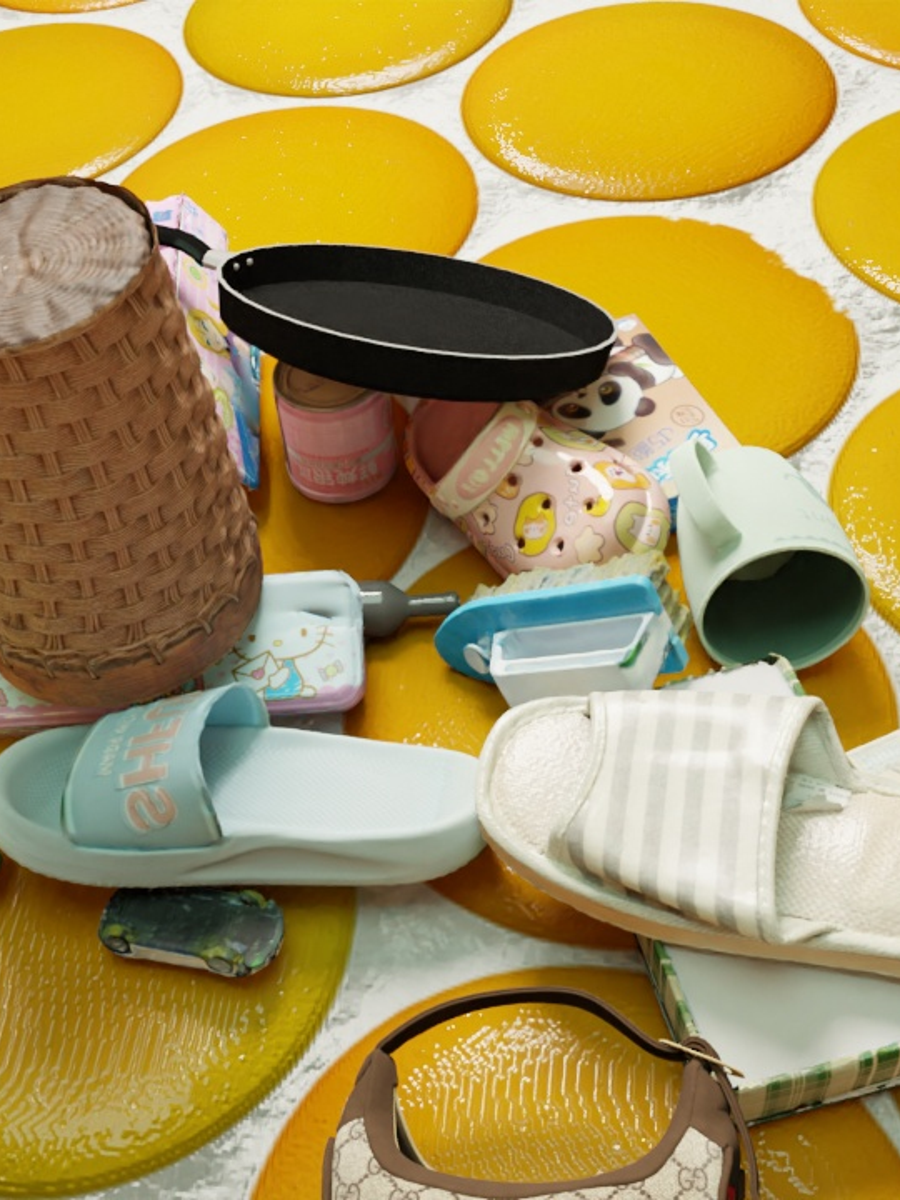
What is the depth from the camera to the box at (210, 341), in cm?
94.1
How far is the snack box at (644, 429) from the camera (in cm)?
88.6
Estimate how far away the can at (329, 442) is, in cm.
88.7
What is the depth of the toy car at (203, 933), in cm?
70.6
